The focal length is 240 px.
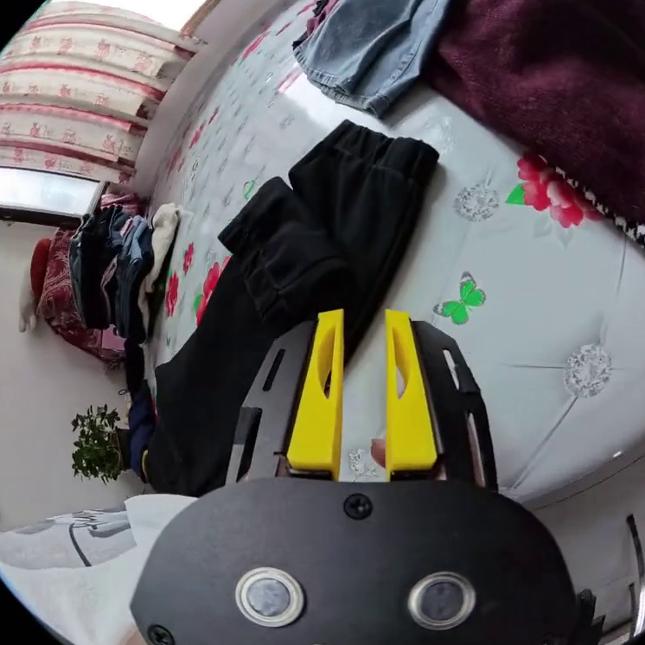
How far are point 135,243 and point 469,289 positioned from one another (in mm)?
1084

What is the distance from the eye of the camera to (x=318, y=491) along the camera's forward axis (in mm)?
49

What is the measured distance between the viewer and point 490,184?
0.546 ft

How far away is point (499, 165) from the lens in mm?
159

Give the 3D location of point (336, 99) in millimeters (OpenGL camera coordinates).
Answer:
(13, 364, -299)

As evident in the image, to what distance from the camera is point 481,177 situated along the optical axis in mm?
172

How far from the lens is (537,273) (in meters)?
0.143

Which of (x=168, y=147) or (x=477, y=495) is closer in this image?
(x=477, y=495)

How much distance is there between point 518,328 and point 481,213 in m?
0.107

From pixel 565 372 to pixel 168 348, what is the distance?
0.983m

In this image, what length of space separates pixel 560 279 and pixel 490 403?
0.380ft

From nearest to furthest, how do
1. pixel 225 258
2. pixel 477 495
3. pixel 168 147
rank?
1. pixel 477 495
2. pixel 225 258
3. pixel 168 147

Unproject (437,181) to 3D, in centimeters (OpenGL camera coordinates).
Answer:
(11.2, 14.2, -20.2)

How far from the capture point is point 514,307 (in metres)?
0.155

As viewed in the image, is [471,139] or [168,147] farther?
[168,147]

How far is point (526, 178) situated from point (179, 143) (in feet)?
6.671

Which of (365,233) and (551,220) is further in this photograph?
(365,233)

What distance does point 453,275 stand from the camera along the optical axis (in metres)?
0.191

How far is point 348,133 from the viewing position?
24.2 centimetres

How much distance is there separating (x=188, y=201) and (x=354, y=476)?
1.010 metres

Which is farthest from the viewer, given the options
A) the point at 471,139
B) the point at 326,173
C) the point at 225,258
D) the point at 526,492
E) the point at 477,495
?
the point at 225,258

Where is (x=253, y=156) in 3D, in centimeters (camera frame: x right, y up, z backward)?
(-16.2, 36.6, -45.8)

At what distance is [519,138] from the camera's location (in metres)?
0.130
